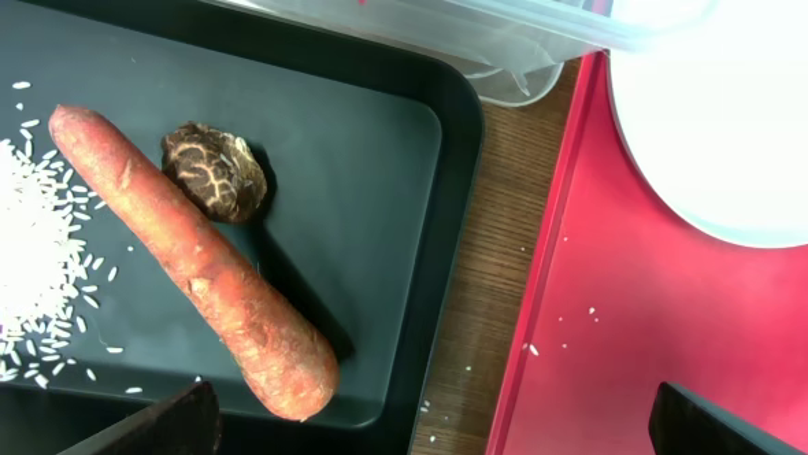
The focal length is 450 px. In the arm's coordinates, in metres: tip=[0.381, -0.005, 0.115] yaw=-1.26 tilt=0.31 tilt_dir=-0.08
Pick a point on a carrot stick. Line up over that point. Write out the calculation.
Carrot stick: at (281, 351)
Where the gripper would land: (405, 274)
Gap right in the image ≈ -0.052 m
Gap up in the image ≈ -0.022 m
Image right, in the arm's axes = (cos(yaw), sin(yaw)) = (cos(-1.26), sin(-1.26)) = (0.306, -0.952)
Image up, in the arm's axes = (-sin(yaw), cos(yaw)) = (0.952, 0.306)
Move = gap right · image right + gap up · image up = -0.052 · (0.306, -0.952) + (-0.022) · (0.952, 0.306) = (-0.037, 0.043) m
New position = tip + move = (0.381, -0.005) + (-0.037, 0.043) = (0.344, 0.038) m
Length of the move = √((-0.037)² + 0.043²) = 0.057 m
Lined up before the move (within 0.02 m)? 0.057 ≥ 0.02, so no
